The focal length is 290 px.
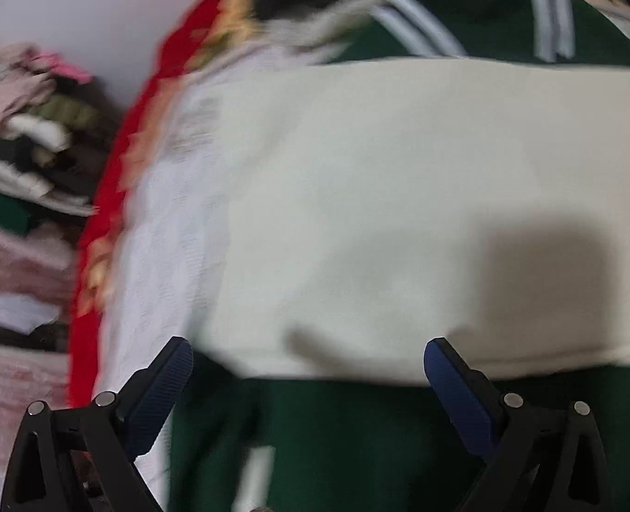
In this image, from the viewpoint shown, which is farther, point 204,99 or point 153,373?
point 204,99

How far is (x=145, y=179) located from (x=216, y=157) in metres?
0.199

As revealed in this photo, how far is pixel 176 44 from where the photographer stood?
1.983 ft

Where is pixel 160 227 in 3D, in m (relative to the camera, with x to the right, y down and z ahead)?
(-0.217, -0.041, 0.354)

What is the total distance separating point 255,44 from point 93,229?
1.679 feet

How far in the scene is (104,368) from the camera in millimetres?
381

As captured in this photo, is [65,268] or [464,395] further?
[65,268]

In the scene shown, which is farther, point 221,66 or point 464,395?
point 221,66

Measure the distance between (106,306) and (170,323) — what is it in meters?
0.225

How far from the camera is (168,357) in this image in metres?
0.086

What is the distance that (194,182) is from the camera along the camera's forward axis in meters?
0.332

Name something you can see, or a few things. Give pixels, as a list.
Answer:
- large green garment (350, 452)
- cream panel (396, 201)

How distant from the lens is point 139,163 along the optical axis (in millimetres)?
455

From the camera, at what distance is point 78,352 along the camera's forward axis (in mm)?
438

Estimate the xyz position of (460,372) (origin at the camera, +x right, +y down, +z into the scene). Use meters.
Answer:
(0.050, 0.039, 0.081)

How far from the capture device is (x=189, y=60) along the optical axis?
506 mm

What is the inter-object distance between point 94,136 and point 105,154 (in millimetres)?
154

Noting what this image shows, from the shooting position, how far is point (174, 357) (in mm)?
89
